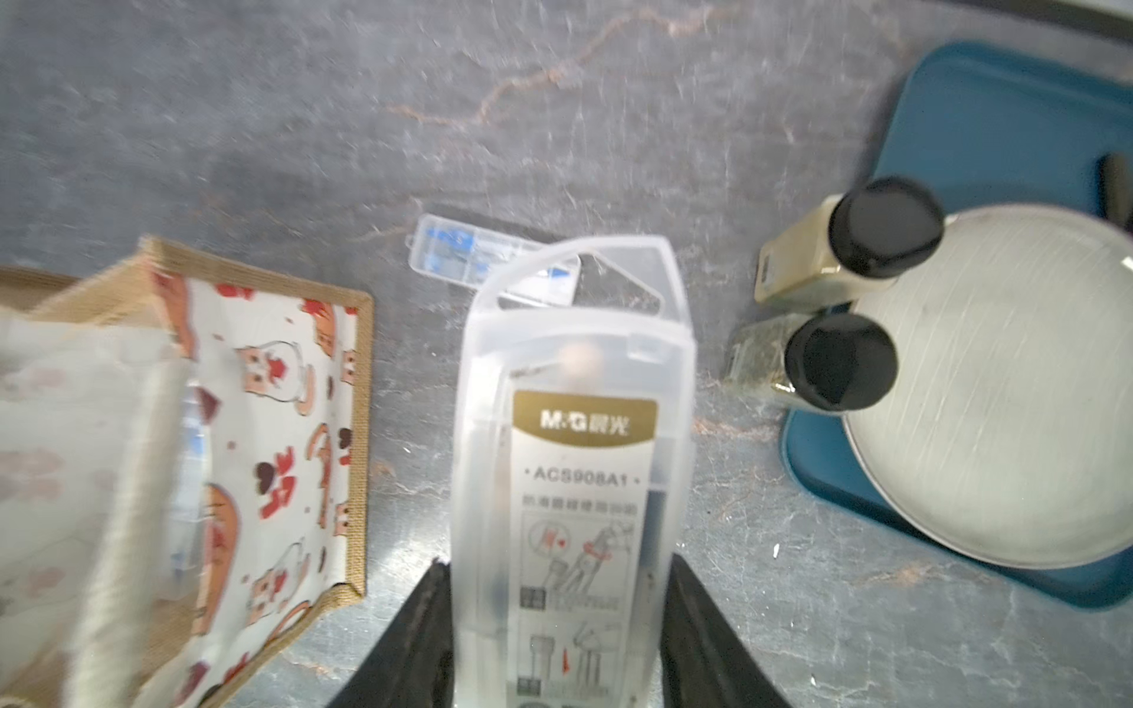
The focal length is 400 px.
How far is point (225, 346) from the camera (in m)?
0.190
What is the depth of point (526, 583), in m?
0.074
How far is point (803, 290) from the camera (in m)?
0.224
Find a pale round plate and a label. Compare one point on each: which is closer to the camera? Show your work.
Pale round plate: pixel (993, 446), depth ≈ 25.2 cm
Label: pixel (580, 438), depth ≈ 6.6 cm
Comparison: 6.6 < 25.2
Closer: label
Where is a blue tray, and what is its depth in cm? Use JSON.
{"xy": [1005, 126], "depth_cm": 26.6}
